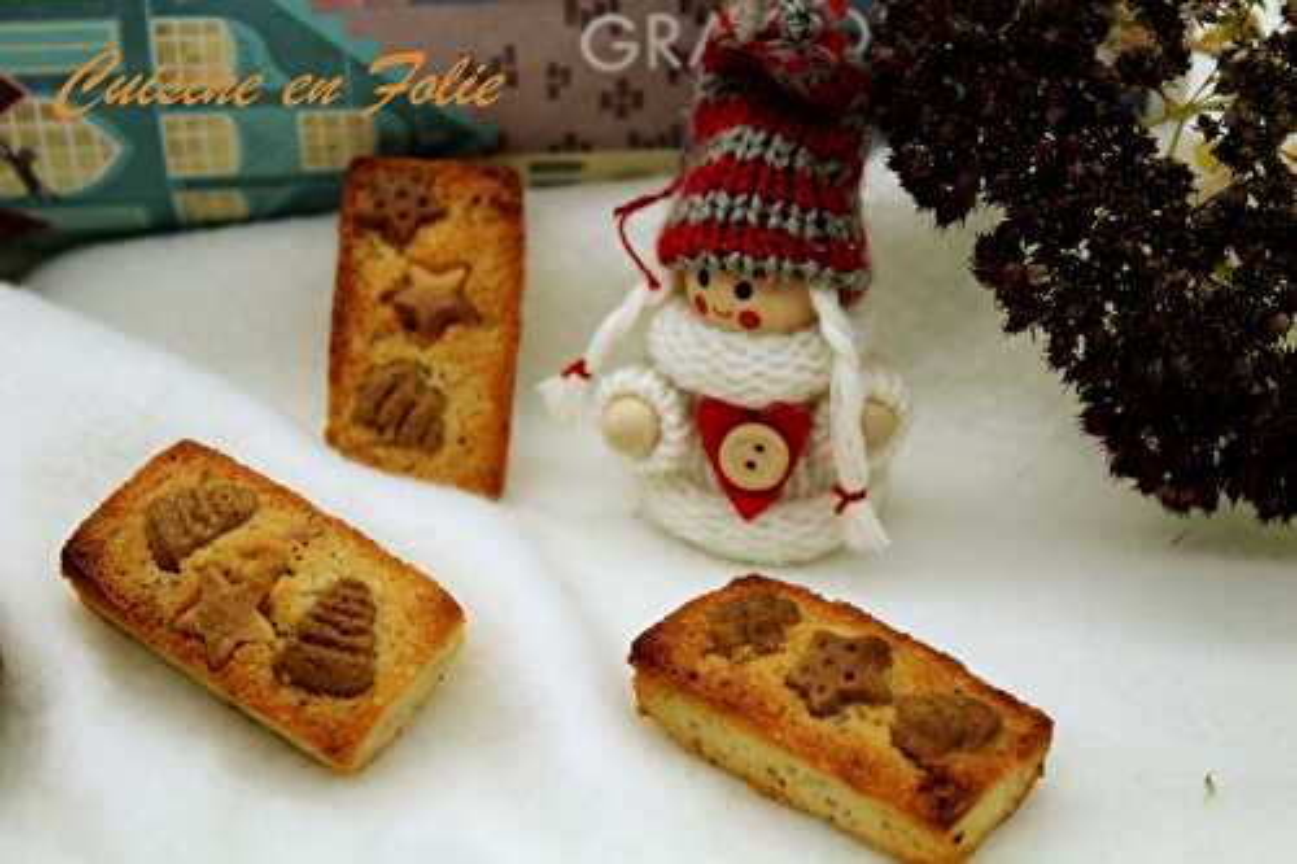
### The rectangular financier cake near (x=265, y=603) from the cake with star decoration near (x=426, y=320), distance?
0.099 m

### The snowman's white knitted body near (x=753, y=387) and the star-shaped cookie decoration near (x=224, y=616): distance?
0.128 m

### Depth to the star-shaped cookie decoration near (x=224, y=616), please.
0.618 m

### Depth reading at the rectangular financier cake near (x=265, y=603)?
0.624 m

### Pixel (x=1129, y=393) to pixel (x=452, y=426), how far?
0.162 m

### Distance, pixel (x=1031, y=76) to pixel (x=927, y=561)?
0.123 m

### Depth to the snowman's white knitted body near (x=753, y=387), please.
0.648 m

